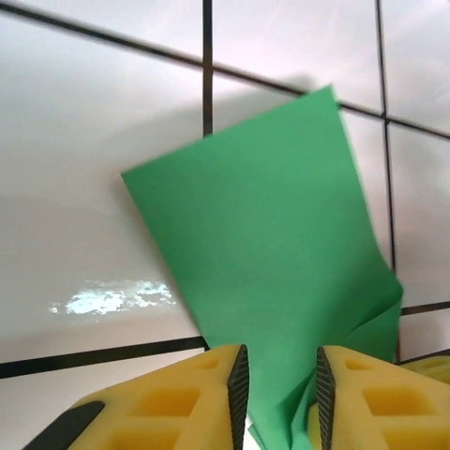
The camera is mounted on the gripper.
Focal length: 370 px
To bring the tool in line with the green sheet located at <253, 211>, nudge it left.
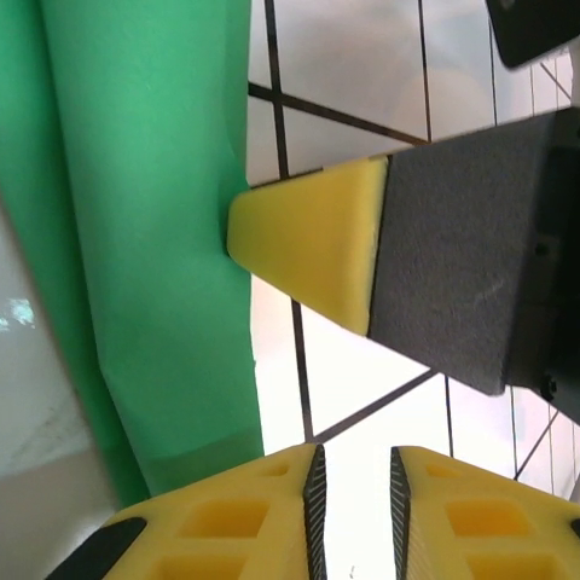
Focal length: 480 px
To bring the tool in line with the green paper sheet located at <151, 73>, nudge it left.
